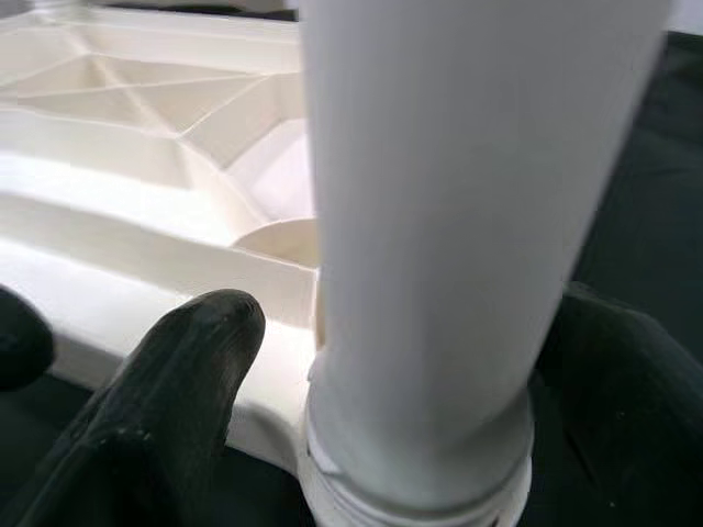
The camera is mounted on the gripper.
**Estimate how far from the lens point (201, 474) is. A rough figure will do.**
0.06 m from the camera.

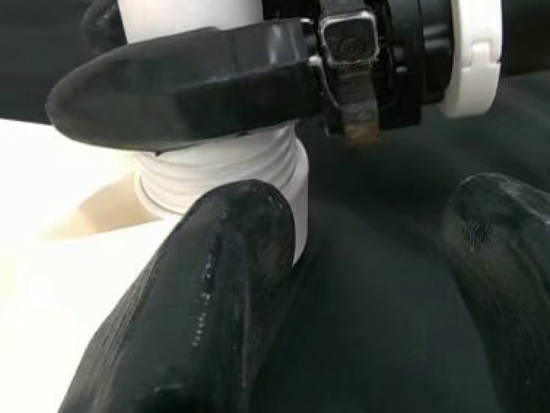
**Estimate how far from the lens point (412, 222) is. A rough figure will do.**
0.20 m from the camera.

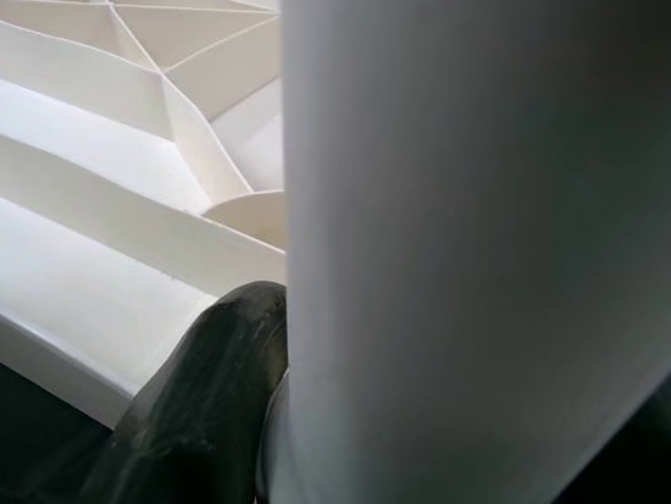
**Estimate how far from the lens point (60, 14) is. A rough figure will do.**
0.24 m from the camera.

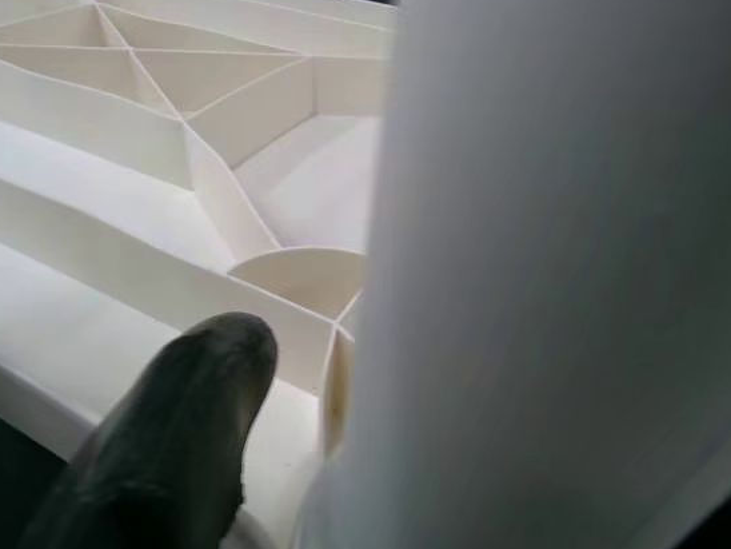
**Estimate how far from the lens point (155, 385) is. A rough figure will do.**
0.06 m from the camera.

